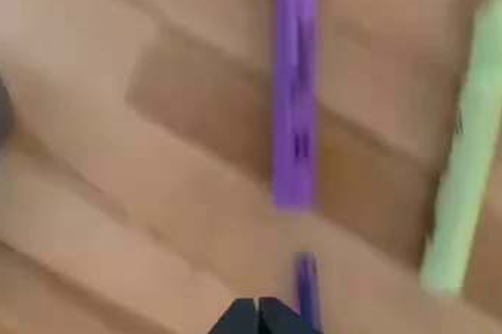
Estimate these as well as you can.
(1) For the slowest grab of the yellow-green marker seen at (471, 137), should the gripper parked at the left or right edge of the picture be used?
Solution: Left.
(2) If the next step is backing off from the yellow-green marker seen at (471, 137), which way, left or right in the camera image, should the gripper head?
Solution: Left.
